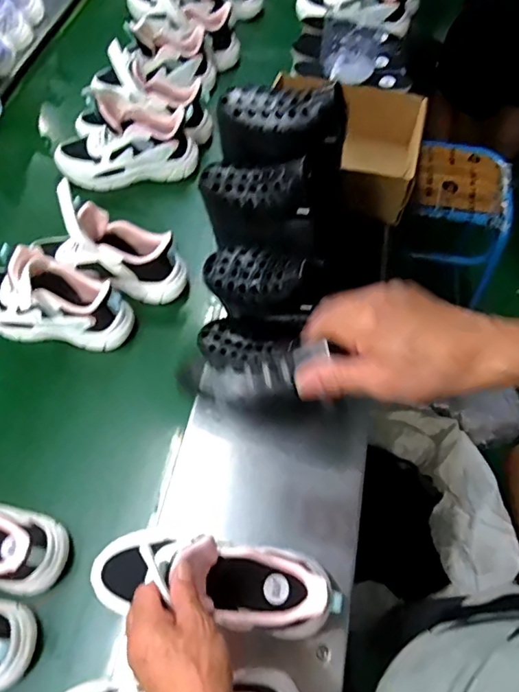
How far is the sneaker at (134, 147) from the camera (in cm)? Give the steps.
Edge pixels: (54, 152), (198, 152)
Actual span parallel to the image plane ≈ 25.8 cm
Apparent span = 198 - 54 = 144 px
Focal length ≈ 490 px
Depth = focal length × actual span / apparent span = 490 × 25.8 / 144 = 87.8 cm
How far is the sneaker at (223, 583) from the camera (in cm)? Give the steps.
Edge pixels: (92, 564), (343, 602)
Actual span parallel to the image plane ≈ 25.0 cm
Apparent span = √((343 - 92)² + (602 - 564)²) = 254 px
Depth = focal length × actual span / apparent span = 490 × 25.0 / 254 = 48.2 cm
